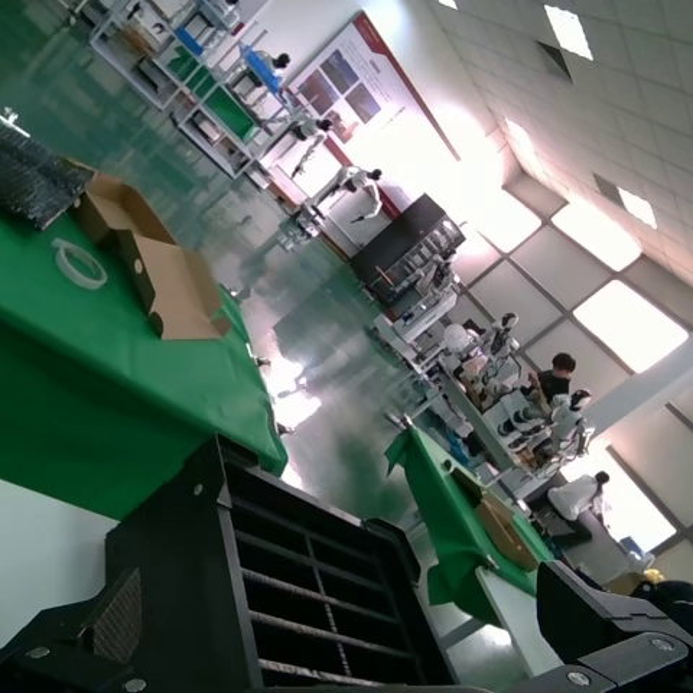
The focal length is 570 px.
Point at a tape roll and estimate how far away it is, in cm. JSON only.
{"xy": [68, 251], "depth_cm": 92.6}
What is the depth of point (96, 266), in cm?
95.6
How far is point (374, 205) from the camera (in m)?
8.250
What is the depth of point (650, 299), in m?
7.707
